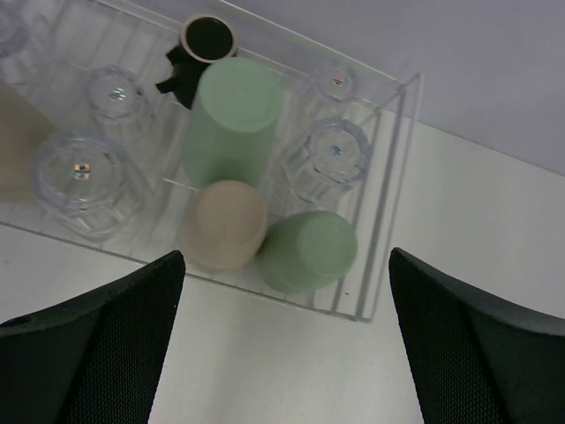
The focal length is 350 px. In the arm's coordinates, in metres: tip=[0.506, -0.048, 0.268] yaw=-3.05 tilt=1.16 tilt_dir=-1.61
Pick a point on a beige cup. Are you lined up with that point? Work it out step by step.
Beige cup: pixel (222, 233)
Going straight down, the gripper lands at: (222, 287)
Offset right in the image: about -0.015 m
Offset up in the image: about 0.031 m
Image right, in the arm's axes = (cos(yaw), sin(yaw)) = (cos(-3.05), sin(-3.05)) = (-0.996, -0.091)
Image up, in the arm's axes = (-sin(yaw), cos(yaw)) = (0.091, -0.996)
Move = offset right * image right + offset up * image up = -0.015 * (-0.996, -0.091) + 0.031 * (0.091, -0.996) = (0.018, -0.030) m
New position = tip + move = (0.506, -0.048) + (0.018, -0.030) = (0.524, -0.078) m
Distance to move = sqrt(0.018^2 + (-0.030)^2) = 0.035 m
Lined up (within 0.02 m)? 0.035 >= 0.02, so no
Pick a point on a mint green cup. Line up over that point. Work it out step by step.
Mint green cup: pixel (306, 252)
Going straight down, the gripper lands at: (222, 287)
Offset right in the image: about 0.049 m
Offset up in the image: about 0.020 m
Image right, in the arm's axes = (cos(yaw), sin(yaw)) = (cos(-3.05), sin(-3.05)) = (-0.996, -0.091)
Image up, in the arm's axes = (-sin(yaw), cos(yaw)) = (0.091, -0.996)
Move = offset right * image right + offset up * image up = 0.049 * (-0.996, -0.091) + 0.020 * (0.091, -0.996) = (-0.047, -0.024) m
New position = tip + move = (0.506, -0.048) + (-0.047, -0.024) = (0.459, -0.072) m
Distance to move = sqrt((-0.047)^2 + (-0.024)^2) = 0.053 m
Lined up to begin with (within 0.02 m)? 0.053 >= 0.02, so no
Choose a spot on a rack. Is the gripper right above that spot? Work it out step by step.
Rack: pixel (97, 33)
Going straight down, the gripper lands at: (222, 287)
Offset right in the image: about -0.159 m
Offset up in the image: about 0.289 m
Image right, in the arm's axes = (cos(yaw), sin(yaw)) = (cos(-3.05), sin(-3.05)) = (-0.996, -0.091)
Image up, in the arm's axes = (-sin(yaw), cos(yaw)) = (0.091, -0.996)
Move = offset right * image right + offset up * image up = -0.159 * (-0.996, -0.091) + 0.289 * (0.091, -0.996) = (0.185, -0.273) m
New position = tip + move = (0.506, -0.048) + (0.185, -0.273) = (0.691, -0.321) m
Distance to move = sqrt(0.185^2 + (-0.273)^2) = 0.330 m
Lined up (within 0.02 m)? 0.330 >= 0.02, so no
